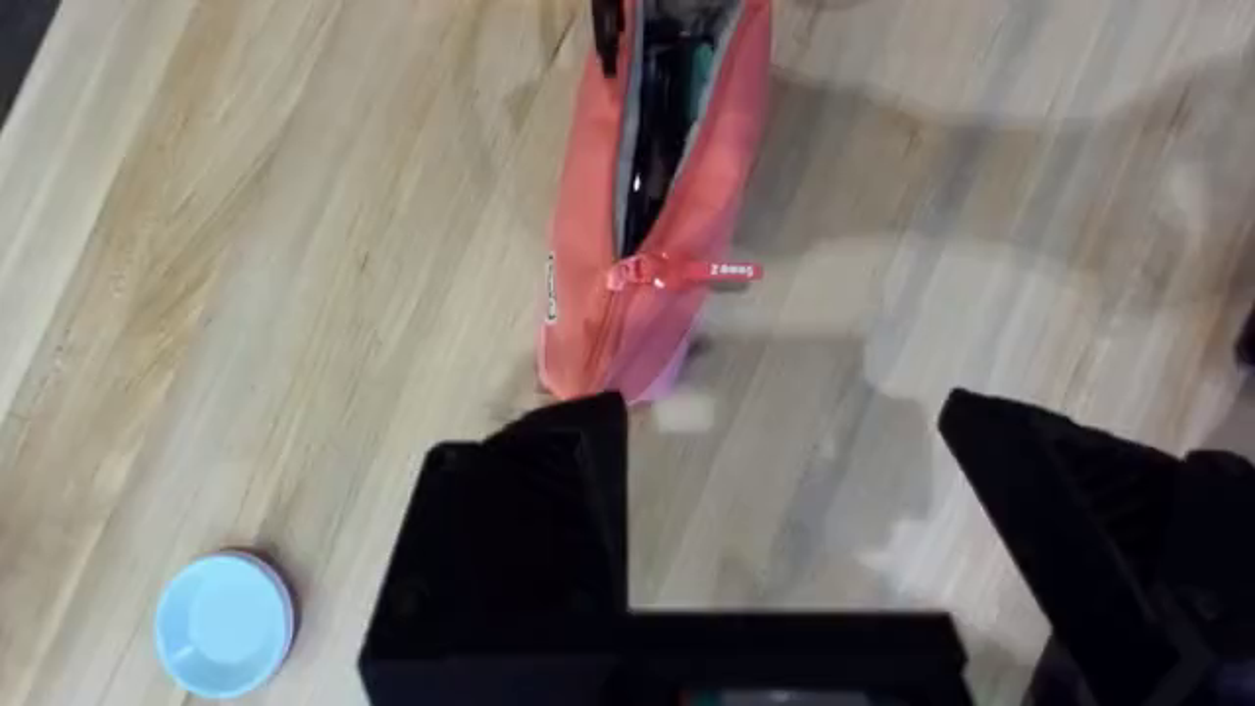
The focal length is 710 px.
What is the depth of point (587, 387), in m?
0.342
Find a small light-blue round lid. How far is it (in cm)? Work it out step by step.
Pixel: (224, 626)
Edges: (153, 623), (297, 623)
Size in the image = 297 - 153 = 144 px
Actual size ≈ 8.6 cm
Distance = focal length · actual size / size in the image = 710 · 8.6 / 144 = 42.4 cm
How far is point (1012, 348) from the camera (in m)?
0.391
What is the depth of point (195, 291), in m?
0.437
